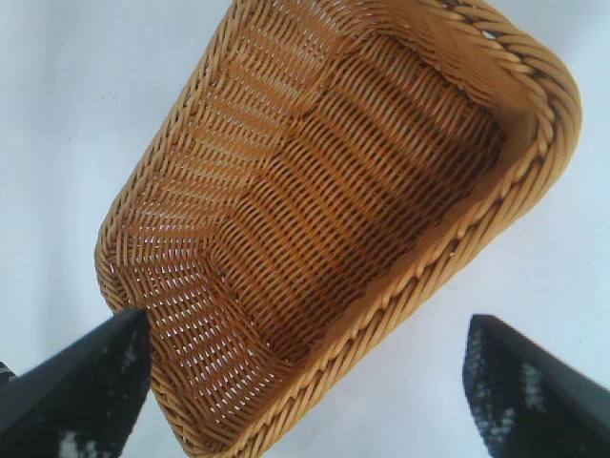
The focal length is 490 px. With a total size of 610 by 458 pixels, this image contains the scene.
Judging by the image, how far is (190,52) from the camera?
40.7 cm

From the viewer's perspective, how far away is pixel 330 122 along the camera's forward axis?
0.328 metres

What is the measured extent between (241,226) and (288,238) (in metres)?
0.041

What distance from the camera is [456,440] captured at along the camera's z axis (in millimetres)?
280

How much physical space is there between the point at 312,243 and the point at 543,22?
0.613ft

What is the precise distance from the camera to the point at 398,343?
30.1cm

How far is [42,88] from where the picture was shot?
1.722 feet

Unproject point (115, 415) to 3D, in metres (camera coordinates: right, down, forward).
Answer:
(-0.040, 0.041, 0.102)

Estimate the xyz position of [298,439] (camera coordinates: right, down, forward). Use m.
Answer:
(-0.006, 0.151, 0.336)

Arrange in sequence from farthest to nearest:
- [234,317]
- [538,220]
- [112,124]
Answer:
[112,124] → [234,317] → [538,220]

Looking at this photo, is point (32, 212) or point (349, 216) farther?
point (32, 212)

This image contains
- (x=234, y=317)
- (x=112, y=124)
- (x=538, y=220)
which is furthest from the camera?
(x=112, y=124)

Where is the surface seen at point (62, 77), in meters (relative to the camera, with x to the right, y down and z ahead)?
(-0.252, -0.144, 0.506)

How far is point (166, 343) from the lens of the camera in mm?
319

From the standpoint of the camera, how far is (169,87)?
420mm

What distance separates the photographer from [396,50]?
12.06 inches

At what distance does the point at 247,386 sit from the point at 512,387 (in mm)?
238

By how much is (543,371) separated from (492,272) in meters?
0.193

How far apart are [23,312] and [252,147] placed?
0.360m

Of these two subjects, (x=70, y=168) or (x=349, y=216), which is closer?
(x=349, y=216)

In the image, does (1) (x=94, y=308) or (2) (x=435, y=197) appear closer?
(2) (x=435, y=197)

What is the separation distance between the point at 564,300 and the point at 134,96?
37.7cm

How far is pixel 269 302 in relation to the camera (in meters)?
0.348
